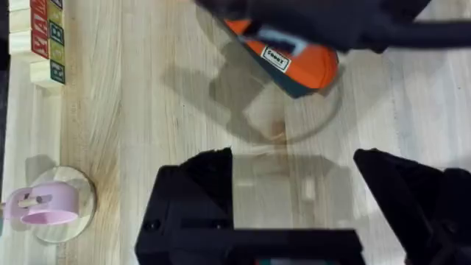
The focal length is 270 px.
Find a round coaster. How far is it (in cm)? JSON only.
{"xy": [53, 234], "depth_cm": 35.8}
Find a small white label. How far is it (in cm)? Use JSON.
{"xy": [277, 59], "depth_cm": 32.0}
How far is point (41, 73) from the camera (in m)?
0.368
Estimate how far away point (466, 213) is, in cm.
12.6
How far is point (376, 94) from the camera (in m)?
0.347
